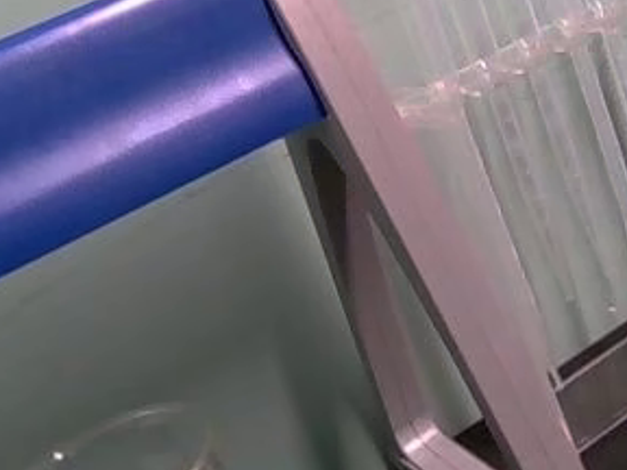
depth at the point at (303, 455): 493 mm
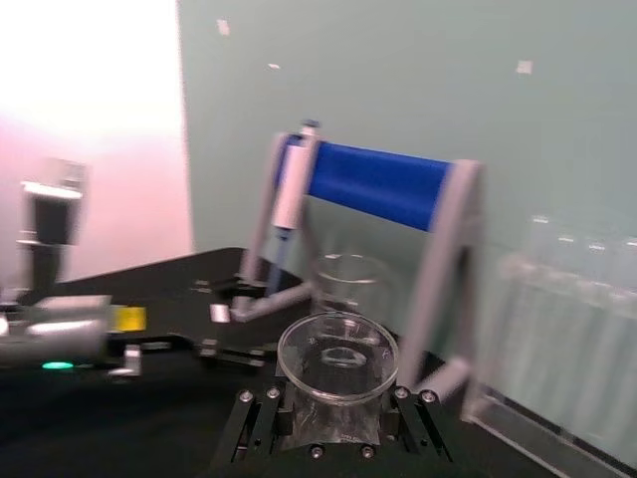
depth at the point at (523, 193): 403 mm
